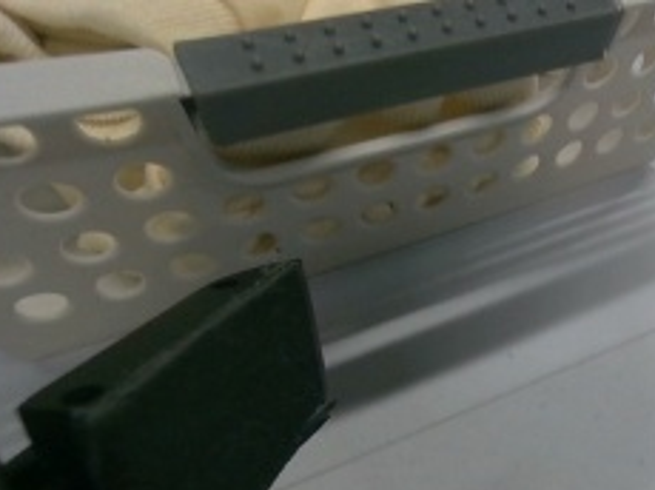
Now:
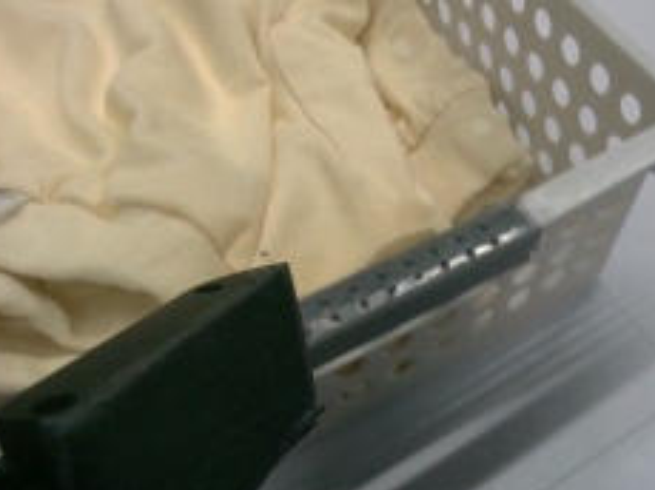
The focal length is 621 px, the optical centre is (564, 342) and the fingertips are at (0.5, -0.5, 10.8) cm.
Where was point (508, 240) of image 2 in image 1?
[572, 17]
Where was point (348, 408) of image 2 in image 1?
[366, 237]
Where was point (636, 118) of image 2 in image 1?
out of view
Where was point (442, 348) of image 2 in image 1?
[479, 191]
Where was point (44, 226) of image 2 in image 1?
out of view
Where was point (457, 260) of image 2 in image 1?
[498, 24]
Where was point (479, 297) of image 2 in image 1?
[530, 128]
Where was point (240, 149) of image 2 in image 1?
out of view
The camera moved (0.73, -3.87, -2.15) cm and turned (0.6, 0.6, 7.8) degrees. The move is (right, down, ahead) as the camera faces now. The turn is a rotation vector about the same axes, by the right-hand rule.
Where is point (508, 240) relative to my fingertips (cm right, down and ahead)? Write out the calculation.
Same point in image 1: (572, 17)
Lens distortion: small
With the camera's turn undone = (572, 17) rotated by (-0.6, -0.6, -7.8) degrees = (522, 27)
Parallax in y = 27 − 240 = -213 px
Pixels from centre = 27 − 342 = -315 px
Depth = (focal length × move down − pixels from centre × move ahead) / parallax = (621 × (-3.87) − (-315) × (-2.15)) / (-213) = (-2403.27 − 677.25) / (-213) = -3080.52 / (-213) = 14.5 cm
Right of the camera = (x − centre x) × depth / focal length = (508 − 564) × 14.5 / 621 = -1.3 cm
Down from the camera = (y − centre y) × depth / focal length = (240 − 342) × 14.5 / 621 = -2.4 cm
Offset = (right, down, depth) − fingertips = (-1.3, -2.4, 14.5) − (0.5, -0.5, 10.8) = (-1.8, -1.9, 3.7) cm
Would closing now pinch that exact spot? no
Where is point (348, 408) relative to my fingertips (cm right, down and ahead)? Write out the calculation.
Same point in image 1: (366, 237)
Lens distortion: small
With the camera's turn undone = (366, 237) rotated by (-0.6, -0.6, -7.8) degrees = (347, 272)
Parallax in y = 272 − 408 = -136 px
Pixels from centre = 272 − 342 = -70 px
Depth = (focal length × move down − pixels from centre × move ahead) / parallax = (621 × (-3.87) − (-70) × (-2.15)) / (-136) = (-2403.27 − 150.5) / (-136) = -2553.77 / (-136) = 18.8 cm
Right of the camera = (x − centre x) × depth / focal length = (348 − 564) × 18.8 / 621 = -6.5 cm
Down from the camera = (y − centre y) × depth / focal length = (408 − 342) × 18.8 / 621 = 2.0 cm
Offset = (right, down, depth) − fingertips = (-6.5, 2.0, 18.8) − (0.5, -0.5, 10.8) = (-7.0, 2.5, 8.0) cm
Would closing now pinch that exact spot? no
